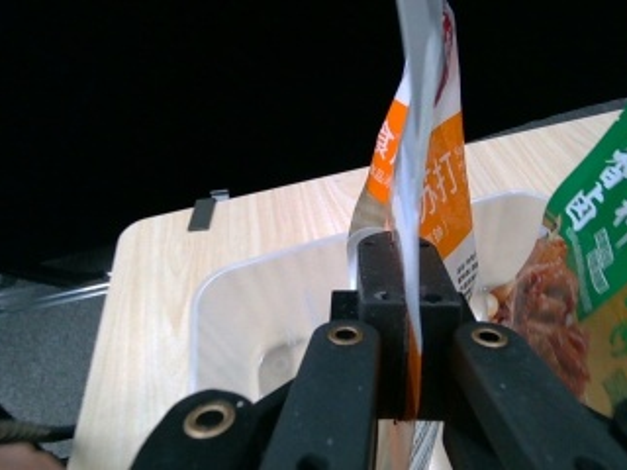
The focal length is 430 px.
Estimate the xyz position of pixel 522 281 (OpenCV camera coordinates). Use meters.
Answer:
(0.138, 0.030, 0.269)

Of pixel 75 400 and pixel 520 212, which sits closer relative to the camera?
pixel 520 212

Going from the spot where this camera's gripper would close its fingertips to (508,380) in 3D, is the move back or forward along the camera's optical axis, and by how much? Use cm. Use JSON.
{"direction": "back", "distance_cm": 5.3}

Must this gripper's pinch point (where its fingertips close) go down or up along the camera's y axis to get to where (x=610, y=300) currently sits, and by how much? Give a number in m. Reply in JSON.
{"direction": "down", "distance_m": 0.021}

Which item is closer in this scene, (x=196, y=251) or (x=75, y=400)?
(x=196, y=251)

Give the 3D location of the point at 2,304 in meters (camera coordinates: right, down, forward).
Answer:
(-0.912, 0.206, 1.327)

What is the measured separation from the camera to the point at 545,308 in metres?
0.225

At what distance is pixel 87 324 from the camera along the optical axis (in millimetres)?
1223

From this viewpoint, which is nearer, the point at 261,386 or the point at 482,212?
the point at 482,212

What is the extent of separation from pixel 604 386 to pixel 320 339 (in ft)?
0.527

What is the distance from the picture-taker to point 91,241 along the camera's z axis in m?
1.106

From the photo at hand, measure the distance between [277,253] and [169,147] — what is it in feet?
2.317

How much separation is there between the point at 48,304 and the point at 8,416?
2.946 feet

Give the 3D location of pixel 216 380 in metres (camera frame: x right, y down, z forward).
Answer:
(-0.056, 0.085, 0.253)

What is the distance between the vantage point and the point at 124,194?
3.239ft

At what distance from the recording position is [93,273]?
1343 mm

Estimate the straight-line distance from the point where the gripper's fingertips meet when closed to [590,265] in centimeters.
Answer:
14.7

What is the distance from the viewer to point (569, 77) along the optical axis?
2.788 ft

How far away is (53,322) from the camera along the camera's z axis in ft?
4.101

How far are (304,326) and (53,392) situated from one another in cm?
105.0

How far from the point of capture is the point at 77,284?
132.4 cm

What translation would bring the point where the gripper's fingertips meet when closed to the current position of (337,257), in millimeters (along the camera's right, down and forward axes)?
(-2, 6, 170)

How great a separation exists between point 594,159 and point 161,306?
1.137 ft

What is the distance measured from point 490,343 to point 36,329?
56.57 inches

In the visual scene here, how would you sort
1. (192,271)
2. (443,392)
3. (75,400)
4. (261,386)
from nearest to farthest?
1. (443,392)
2. (261,386)
3. (192,271)
4. (75,400)

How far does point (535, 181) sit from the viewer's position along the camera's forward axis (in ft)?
1.311

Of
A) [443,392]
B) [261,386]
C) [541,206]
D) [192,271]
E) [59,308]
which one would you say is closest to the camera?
[443,392]
